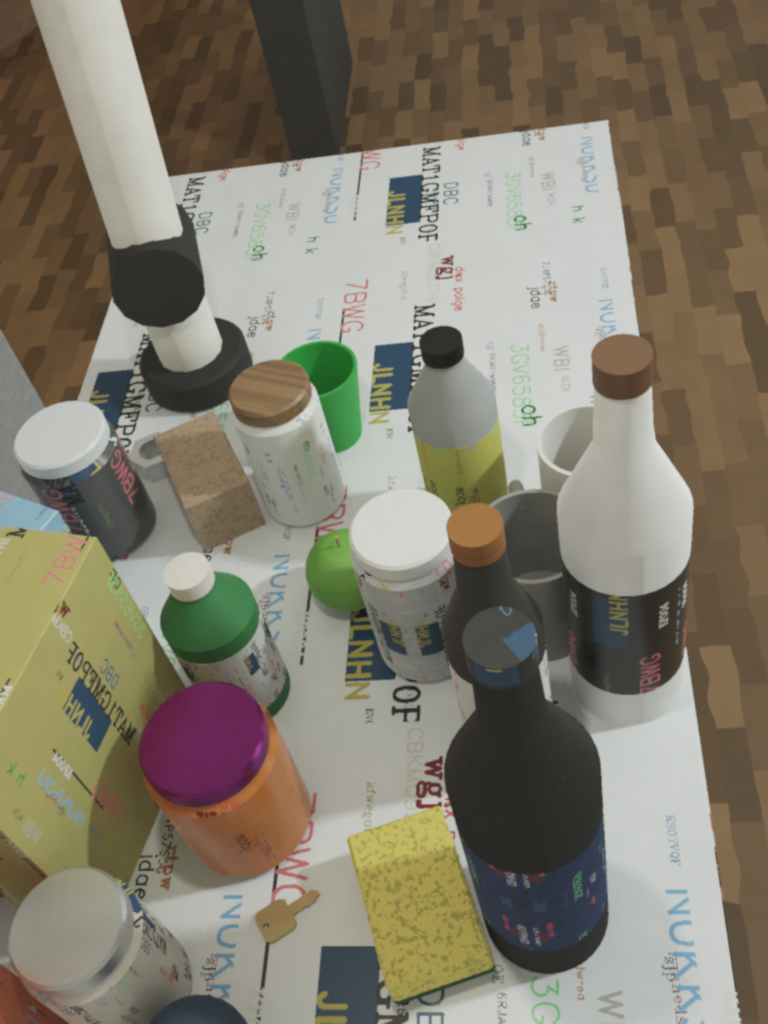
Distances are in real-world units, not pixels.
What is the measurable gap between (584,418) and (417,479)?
0.176m

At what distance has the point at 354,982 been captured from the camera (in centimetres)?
65.8

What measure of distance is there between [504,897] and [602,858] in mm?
56

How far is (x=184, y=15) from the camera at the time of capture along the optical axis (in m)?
3.059

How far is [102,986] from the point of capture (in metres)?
0.585

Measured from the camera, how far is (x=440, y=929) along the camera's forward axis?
63.6 cm

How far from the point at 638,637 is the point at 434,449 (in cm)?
21.1

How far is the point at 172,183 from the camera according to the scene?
128.8 centimetres

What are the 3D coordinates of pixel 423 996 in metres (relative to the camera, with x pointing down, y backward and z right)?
(0.287, -0.645, 0.023)

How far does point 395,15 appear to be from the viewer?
283.5cm

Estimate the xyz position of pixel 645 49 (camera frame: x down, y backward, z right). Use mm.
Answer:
(-1066, -2507, 603)

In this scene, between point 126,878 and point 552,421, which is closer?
point 126,878

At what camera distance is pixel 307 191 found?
48.27 inches

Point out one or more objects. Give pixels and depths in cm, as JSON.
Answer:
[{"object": "bottle", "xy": [456, 424], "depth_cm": 76.1}, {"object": "jar", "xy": [225, 778], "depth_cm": 63.2}]

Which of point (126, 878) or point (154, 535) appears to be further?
point (154, 535)

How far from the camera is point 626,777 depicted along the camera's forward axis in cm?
71.2

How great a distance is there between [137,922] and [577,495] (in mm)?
340
